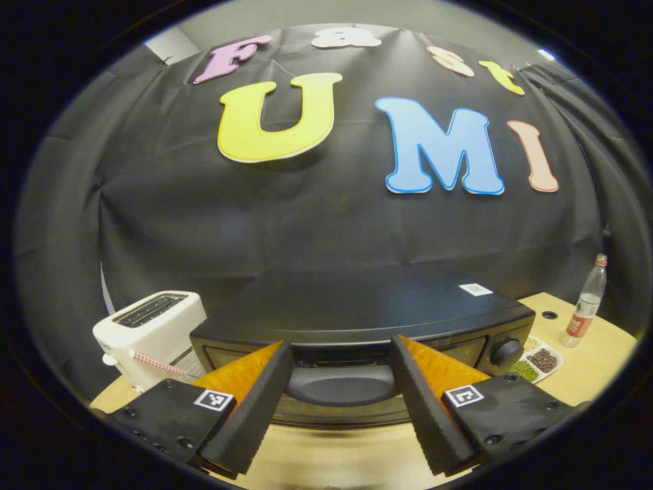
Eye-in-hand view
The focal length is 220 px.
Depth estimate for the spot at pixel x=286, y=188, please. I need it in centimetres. It's roughly 47.3 cm from the lens.
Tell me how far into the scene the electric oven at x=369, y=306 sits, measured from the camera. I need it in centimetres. Approximately 21.2 cm.
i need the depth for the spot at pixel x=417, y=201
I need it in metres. The spot at pixel x=417, y=201 sits about 0.465 m away.
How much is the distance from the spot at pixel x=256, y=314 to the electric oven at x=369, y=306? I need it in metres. That's roughly 0.116 m.
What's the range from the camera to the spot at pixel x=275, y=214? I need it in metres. Depth: 0.479 m.
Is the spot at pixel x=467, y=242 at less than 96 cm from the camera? Yes
